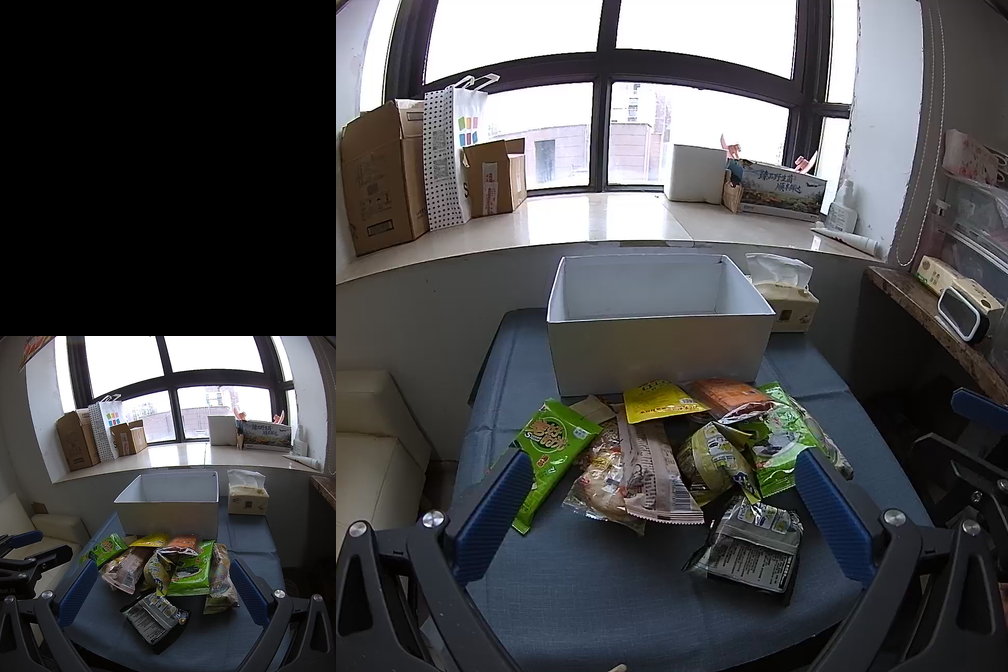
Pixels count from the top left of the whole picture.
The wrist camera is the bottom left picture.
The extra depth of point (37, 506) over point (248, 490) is 550mm.
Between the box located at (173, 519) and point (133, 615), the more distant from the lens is the box located at (173, 519).
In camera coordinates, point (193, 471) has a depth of 597mm.
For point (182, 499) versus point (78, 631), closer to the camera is point (78, 631).
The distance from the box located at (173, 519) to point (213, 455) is 414mm.
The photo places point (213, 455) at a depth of 677mm.
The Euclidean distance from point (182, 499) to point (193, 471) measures 115mm.
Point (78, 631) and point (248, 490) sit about 601mm from each other.
